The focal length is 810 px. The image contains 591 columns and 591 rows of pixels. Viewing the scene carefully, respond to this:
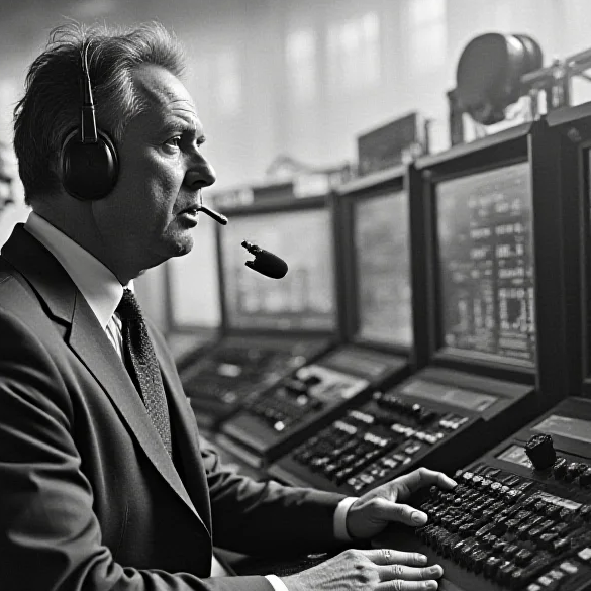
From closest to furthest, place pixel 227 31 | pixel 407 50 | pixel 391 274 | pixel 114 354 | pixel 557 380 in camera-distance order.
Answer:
pixel 114 354, pixel 557 380, pixel 391 274, pixel 407 50, pixel 227 31

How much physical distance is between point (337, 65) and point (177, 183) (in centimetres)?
255

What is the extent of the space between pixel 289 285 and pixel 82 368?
168cm

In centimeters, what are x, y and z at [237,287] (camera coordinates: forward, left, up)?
(287, 20, 3)

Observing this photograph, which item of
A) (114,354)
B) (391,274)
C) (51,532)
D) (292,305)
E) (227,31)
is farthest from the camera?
(227,31)

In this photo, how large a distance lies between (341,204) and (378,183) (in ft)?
0.89

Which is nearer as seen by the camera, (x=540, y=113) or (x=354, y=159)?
(x=540, y=113)

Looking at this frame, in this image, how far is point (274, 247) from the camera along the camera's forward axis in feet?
8.76

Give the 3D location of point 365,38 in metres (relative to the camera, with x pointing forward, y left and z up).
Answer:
(3.41, -0.29, 1.06)

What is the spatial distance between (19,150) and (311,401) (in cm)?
93

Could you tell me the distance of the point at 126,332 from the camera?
3.92ft

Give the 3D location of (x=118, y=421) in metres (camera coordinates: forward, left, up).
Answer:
(0.99, 0.22, -0.16)

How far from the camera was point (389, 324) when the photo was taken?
2021mm

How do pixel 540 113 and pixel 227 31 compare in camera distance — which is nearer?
pixel 540 113

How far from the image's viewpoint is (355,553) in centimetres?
100

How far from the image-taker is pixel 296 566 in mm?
1148

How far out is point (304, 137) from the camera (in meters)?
3.64

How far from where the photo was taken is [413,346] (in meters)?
1.76

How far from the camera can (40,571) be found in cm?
79

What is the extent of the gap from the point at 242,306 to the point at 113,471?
1.88 metres

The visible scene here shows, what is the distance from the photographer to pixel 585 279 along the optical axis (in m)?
1.23

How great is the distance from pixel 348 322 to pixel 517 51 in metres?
0.93

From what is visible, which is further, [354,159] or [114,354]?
[354,159]
